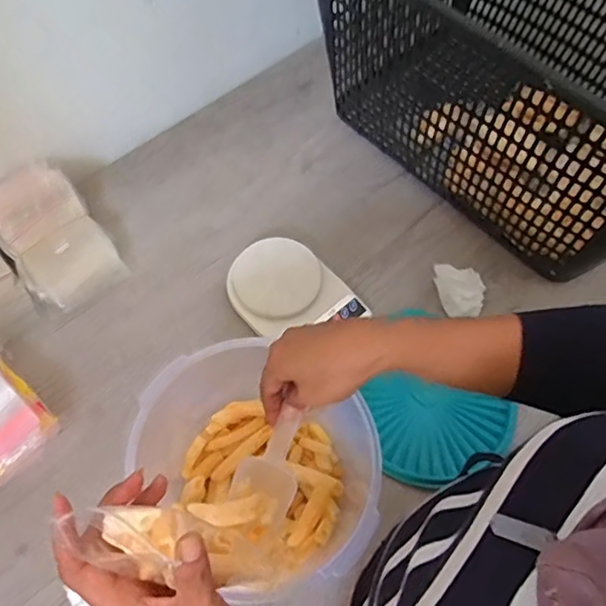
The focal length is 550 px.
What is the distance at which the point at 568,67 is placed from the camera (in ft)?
2.896

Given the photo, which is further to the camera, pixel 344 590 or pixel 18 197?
pixel 18 197

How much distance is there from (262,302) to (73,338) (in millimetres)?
240

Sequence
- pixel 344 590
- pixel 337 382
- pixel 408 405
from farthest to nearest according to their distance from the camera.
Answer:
pixel 408 405 → pixel 344 590 → pixel 337 382

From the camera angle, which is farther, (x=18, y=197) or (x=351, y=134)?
(x=351, y=134)

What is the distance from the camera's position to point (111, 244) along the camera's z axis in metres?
0.731

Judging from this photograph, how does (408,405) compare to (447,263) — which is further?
(447,263)

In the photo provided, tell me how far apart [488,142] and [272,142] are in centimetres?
33.8

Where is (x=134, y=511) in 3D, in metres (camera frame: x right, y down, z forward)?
(-0.100, 0.123, 0.328)

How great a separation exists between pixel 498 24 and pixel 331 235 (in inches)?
19.27

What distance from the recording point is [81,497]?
2.107ft

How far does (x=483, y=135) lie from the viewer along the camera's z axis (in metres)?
0.623

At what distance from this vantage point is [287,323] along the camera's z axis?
2.289 feet

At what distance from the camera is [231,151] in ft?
2.748

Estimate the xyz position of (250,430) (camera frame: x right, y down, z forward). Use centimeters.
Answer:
(-5.9, 14.1, 61.8)

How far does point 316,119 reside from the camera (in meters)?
0.864

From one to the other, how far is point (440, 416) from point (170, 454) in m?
0.316

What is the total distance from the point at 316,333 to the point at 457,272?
35.4 cm

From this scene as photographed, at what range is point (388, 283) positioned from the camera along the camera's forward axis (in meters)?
0.749

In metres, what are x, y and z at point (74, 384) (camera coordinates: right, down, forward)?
(-0.276, 0.098, 0.658)

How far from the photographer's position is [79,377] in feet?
2.172

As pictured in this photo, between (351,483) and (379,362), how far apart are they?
23.9 cm

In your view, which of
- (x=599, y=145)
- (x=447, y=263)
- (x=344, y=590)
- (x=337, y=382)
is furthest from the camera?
(x=447, y=263)
